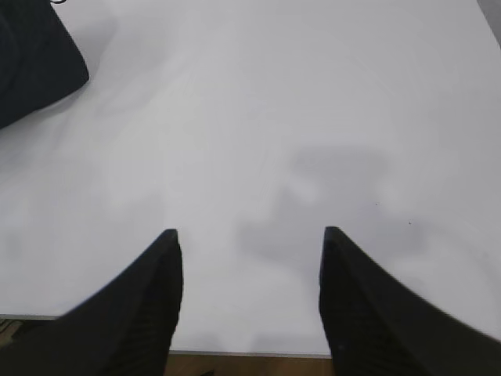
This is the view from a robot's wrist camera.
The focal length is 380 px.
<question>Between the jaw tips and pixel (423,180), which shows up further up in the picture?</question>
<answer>Pixel (423,180).</answer>
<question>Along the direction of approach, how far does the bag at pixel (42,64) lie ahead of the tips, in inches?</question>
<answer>14.5 inches.</answer>
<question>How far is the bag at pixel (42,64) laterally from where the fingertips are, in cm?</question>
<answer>Left 23.2 centimetres.</answer>
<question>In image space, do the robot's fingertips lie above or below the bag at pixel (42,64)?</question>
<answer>Below.</answer>
